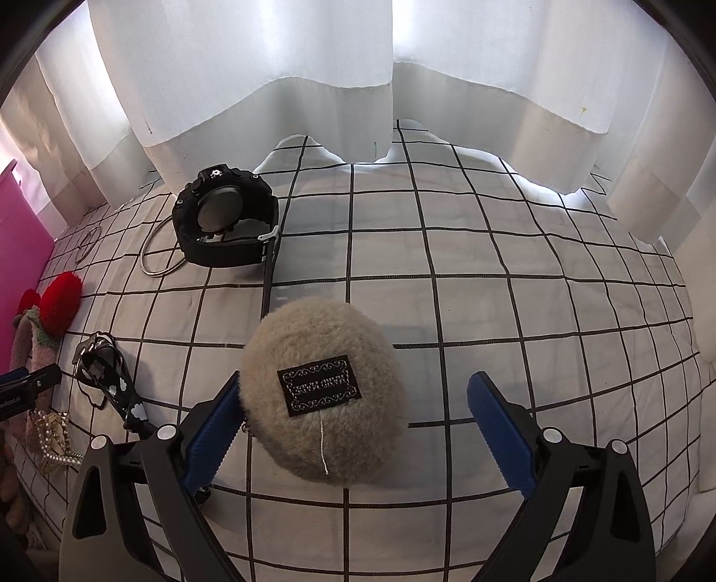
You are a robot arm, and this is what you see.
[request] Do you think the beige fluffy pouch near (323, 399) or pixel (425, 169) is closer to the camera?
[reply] the beige fluffy pouch near (323, 399)
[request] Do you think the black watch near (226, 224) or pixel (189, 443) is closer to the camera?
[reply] pixel (189, 443)
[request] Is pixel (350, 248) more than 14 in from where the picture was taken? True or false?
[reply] false
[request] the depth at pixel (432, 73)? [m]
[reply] approximately 0.165 m
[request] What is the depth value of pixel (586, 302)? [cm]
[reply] approximately 14.0 cm
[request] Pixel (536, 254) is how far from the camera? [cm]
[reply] approximately 15.8 cm
